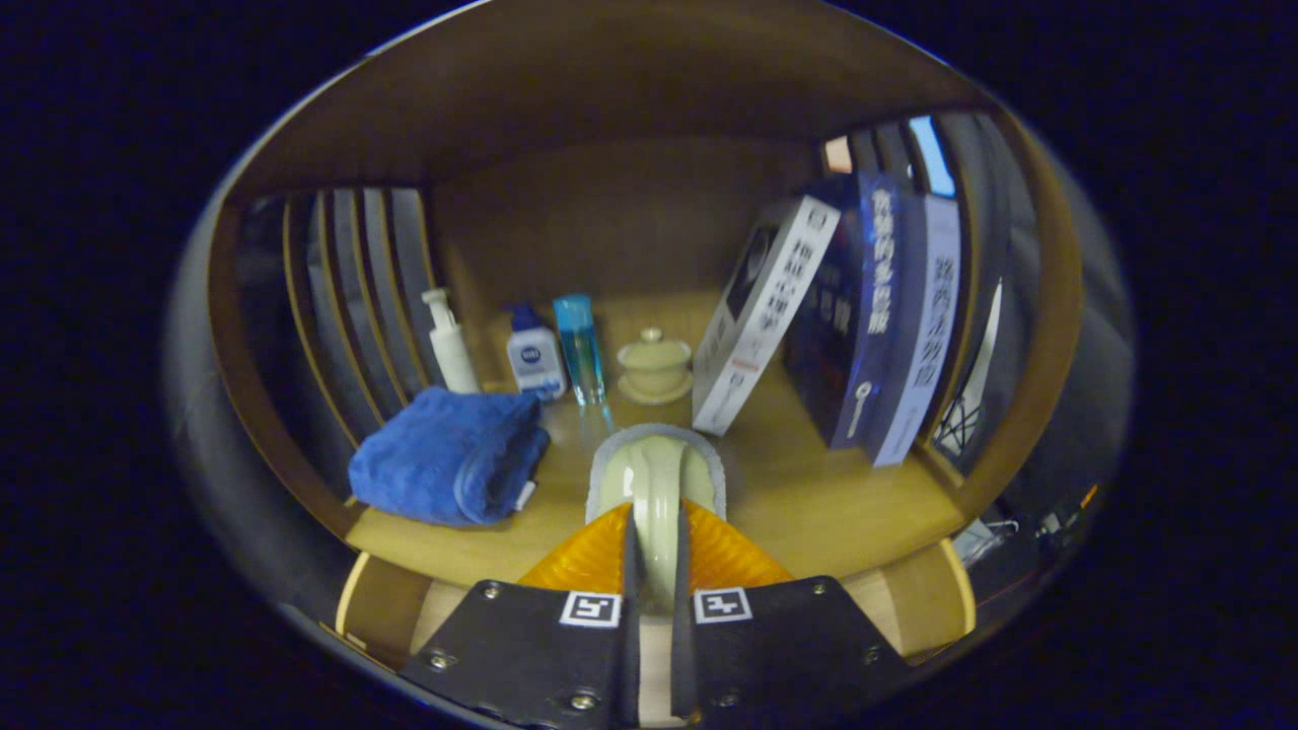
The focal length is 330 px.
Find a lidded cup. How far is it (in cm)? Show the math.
Pixel: (654, 367)
Opposite edges: (617, 366), (688, 366)
Span in pixels = 688 - 617 = 71 px
Actual span ~ 7.6 cm
Depth = focal length * actual span / span in pixels = 330 * 7.6 / 71 = 35.3 cm
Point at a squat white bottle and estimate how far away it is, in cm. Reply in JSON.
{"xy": [535, 354], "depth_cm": 37.4}
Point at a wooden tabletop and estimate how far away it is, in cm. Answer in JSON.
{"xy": [810, 496], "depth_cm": 22.7}
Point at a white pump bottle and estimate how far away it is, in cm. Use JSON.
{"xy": [448, 344], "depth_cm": 33.7}
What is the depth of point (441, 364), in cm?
34.7
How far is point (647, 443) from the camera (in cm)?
16.6
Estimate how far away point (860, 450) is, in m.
0.263
